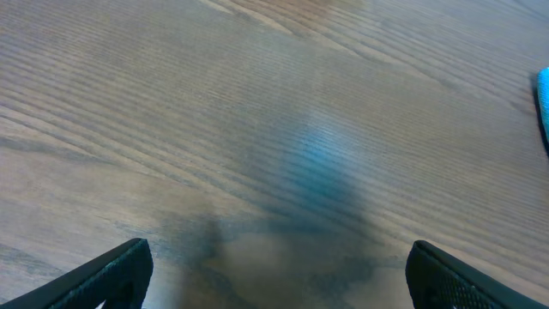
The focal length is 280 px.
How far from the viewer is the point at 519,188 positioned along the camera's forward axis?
0.237 meters

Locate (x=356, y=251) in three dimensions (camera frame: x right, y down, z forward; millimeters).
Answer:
(53, 65, 186)

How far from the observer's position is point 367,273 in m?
0.181

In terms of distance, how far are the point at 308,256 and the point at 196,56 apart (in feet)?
0.611

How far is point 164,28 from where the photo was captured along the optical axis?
0.250 meters

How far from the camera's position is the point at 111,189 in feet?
0.580

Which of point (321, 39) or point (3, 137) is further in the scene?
point (321, 39)

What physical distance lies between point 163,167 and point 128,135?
0.119 feet

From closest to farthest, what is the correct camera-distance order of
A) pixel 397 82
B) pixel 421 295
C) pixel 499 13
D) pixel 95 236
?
pixel 421 295 → pixel 95 236 → pixel 397 82 → pixel 499 13

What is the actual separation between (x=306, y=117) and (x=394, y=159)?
0.079 meters

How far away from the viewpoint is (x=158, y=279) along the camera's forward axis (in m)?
0.158

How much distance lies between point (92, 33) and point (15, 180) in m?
0.134

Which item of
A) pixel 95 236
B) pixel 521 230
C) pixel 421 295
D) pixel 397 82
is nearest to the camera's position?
pixel 421 295

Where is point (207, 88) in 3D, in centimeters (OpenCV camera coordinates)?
(-5.7, -5.4, 22.7)

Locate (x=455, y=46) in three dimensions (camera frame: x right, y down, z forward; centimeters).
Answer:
(20.8, -12.5, 32.0)

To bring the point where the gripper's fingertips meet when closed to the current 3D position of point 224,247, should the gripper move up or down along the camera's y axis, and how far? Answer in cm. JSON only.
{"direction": "down", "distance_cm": 2.4}

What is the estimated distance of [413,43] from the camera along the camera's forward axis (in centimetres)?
30.8

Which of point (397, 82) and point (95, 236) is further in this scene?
point (397, 82)

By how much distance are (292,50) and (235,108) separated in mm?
90

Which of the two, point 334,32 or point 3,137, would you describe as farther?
point 334,32

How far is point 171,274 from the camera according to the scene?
0.160 meters

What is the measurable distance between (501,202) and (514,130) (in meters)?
0.091

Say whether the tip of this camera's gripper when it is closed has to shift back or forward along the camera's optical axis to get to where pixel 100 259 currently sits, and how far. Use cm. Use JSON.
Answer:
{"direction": "back", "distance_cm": 1.9}

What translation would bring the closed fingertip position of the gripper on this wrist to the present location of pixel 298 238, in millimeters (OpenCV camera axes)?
(16, 21, 88)

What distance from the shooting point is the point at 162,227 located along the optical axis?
17.2 cm

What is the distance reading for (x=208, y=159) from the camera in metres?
0.198

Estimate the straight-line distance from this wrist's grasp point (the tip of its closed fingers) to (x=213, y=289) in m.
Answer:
0.087
